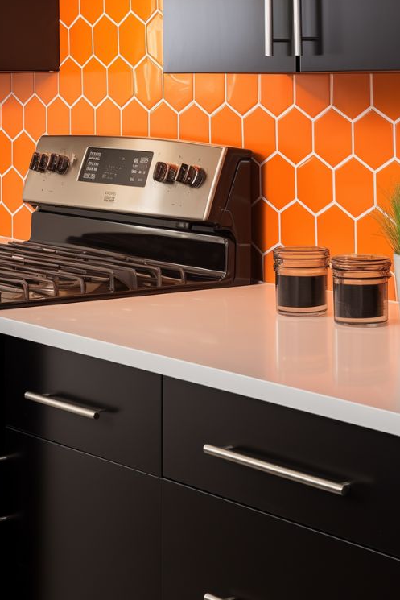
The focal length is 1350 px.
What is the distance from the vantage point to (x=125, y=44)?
10.6 ft

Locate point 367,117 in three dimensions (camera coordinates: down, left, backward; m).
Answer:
(-0.36, -0.33, -2.62)

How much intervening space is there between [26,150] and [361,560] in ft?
6.84

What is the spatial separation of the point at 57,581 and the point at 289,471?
0.67 metres

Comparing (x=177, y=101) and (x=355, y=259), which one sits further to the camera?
(x=177, y=101)

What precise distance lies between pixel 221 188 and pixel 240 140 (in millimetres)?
157

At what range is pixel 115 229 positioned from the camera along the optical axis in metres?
3.08

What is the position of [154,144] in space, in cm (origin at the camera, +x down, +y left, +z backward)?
(-35, 10, -302)

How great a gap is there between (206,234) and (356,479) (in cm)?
117

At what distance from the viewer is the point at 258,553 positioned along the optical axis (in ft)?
6.40

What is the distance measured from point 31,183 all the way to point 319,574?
1740 mm

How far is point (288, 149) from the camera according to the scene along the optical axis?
281 cm

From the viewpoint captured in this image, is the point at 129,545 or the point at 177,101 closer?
the point at 129,545

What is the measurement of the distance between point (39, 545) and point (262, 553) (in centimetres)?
60

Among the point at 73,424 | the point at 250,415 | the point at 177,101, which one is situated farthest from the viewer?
the point at 177,101

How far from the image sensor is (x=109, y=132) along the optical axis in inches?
130

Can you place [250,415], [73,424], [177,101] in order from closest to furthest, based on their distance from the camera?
[250,415]
[73,424]
[177,101]

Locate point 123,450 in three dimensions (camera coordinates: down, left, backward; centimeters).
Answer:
(24, 12, -220)

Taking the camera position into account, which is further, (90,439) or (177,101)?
(177,101)

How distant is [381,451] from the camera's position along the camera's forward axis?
1744mm

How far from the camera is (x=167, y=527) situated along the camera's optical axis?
2118 mm

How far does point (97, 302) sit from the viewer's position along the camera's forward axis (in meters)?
2.59

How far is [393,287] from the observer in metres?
2.67
